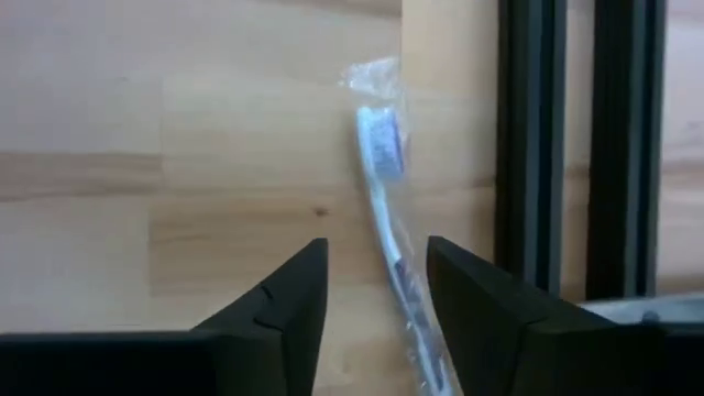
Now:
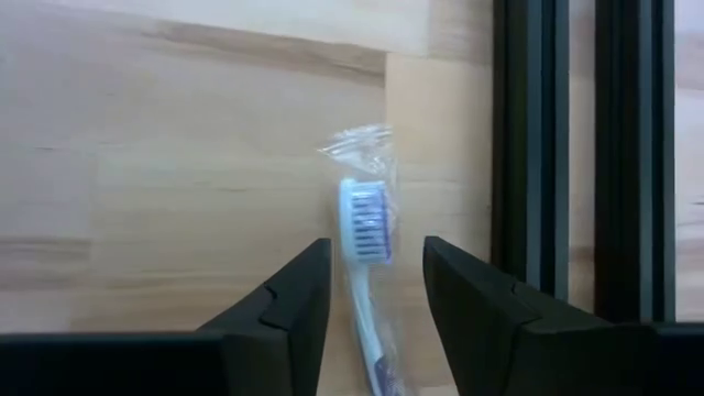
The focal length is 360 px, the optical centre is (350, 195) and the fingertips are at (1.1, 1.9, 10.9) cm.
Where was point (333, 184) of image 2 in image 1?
[353, 111]
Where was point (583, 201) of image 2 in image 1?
[580, 125]
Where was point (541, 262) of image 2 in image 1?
[539, 190]
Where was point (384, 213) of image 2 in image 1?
[397, 136]
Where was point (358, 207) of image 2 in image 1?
[374, 130]
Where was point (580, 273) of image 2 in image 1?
[575, 189]
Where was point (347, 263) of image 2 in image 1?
[366, 179]
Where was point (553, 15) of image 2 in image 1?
out of view
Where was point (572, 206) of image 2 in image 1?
[568, 131]
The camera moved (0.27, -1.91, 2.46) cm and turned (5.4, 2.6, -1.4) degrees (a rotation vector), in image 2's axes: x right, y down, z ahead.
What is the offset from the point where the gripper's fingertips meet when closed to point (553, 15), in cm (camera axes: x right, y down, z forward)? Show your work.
In image 1: out of view, so can't triangulate
Depth by eye: about 14.4 cm
Right of the camera: about 8.3 cm
Down from the camera: about -7.3 cm
Offset = (right, down, depth) - fingertips = (8.3, -7.3, 14.4) - (1.1, 1.9, 10.9) = (7.2, -9.2, 3.5) cm
Between the fingers? no
